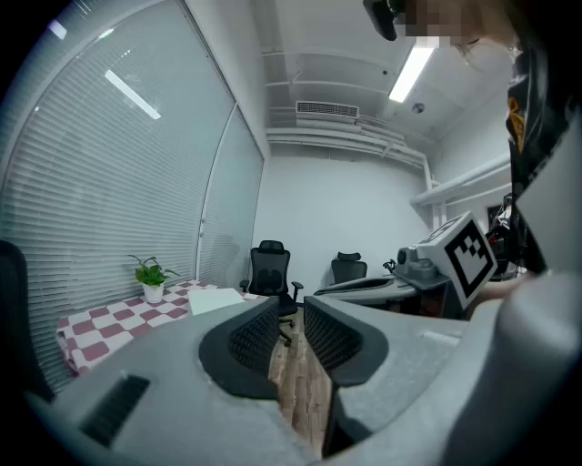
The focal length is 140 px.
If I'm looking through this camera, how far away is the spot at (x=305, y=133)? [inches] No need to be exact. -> 75 inches
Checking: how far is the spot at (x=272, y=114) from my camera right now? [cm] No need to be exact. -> 198 centimetres
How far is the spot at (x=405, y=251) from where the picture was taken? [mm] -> 146 millimetres
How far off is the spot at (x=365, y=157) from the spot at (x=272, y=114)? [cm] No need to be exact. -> 196 centimetres
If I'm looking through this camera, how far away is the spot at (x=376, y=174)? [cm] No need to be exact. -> 233 centimetres
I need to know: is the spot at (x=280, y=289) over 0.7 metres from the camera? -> yes
